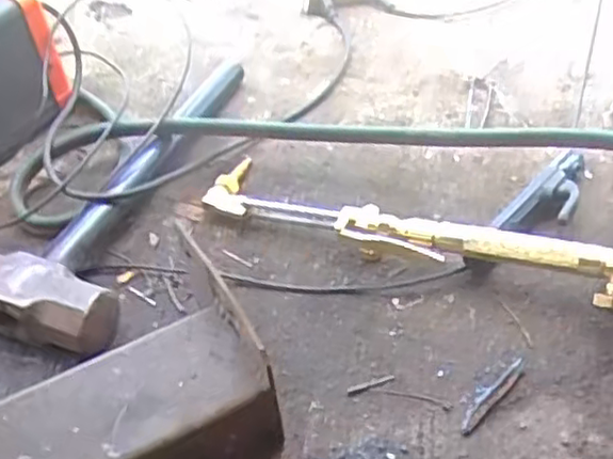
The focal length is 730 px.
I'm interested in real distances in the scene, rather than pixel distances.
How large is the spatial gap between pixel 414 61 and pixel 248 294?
0.399 meters

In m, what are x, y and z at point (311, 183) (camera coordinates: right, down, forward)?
(0.006, -0.050, 0.791)

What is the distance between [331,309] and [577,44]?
689 mm

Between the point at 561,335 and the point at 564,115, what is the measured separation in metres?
0.294

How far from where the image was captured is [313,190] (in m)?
0.783

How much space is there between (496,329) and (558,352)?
0.056m

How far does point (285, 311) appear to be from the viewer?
26.88 inches

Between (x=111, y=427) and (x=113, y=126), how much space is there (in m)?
0.368

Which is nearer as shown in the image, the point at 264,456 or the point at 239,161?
the point at 264,456

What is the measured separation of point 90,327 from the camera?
2.064 ft

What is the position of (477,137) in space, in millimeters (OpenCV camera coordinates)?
(157, -85, 672)

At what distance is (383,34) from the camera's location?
958 millimetres

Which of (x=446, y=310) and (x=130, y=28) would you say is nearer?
(x=446, y=310)

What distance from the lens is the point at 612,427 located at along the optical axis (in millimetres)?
574

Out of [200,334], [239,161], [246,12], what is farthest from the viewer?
[246,12]

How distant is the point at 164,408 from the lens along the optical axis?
516 mm

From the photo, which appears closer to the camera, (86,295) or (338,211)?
(86,295)

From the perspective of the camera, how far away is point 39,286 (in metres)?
0.639

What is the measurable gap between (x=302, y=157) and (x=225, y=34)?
269 millimetres

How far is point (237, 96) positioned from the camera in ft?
2.899

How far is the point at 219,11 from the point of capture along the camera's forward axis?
3.174 ft

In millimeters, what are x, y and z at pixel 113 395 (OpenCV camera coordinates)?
(-141, 121, 533)

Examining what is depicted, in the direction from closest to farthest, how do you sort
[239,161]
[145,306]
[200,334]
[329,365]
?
[200,334] → [329,365] → [145,306] → [239,161]
